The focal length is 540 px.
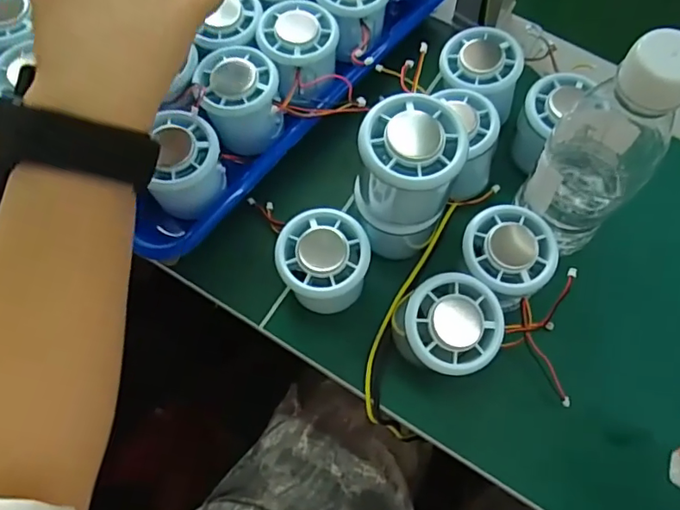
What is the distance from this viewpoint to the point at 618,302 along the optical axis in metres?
0.465

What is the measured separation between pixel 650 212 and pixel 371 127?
0.291 m

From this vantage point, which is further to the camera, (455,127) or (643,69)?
(455,127)

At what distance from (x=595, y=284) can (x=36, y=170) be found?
438mm

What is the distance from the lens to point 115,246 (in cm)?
27.0

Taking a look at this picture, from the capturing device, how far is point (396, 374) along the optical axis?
35.6cm

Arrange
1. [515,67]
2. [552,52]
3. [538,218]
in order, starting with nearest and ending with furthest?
[538,218] < [515,67] < [552,52]

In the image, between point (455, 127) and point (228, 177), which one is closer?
point (455, 127)

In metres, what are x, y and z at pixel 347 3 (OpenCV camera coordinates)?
(0.006, -0.182, 0.387)

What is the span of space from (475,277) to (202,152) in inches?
7.45

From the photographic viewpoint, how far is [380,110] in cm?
28.7

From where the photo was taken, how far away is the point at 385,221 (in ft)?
1.093

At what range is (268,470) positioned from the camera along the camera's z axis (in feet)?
1.667

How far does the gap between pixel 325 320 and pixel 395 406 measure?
7.4cm

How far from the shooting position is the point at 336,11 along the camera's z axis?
0.384 meters

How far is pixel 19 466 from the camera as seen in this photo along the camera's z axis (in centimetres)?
26.2

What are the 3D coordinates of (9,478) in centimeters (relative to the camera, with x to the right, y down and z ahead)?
(-15.3, 10.4, 26.0)

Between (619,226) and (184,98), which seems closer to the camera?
(184,98)

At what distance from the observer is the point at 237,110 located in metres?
0.364

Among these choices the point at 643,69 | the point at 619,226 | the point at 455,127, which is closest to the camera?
the point at 643,69

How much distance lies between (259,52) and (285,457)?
35.8 centimetres

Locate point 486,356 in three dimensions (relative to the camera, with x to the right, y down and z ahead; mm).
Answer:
(84, 58, 300)

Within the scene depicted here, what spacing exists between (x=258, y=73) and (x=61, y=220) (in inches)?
6.94
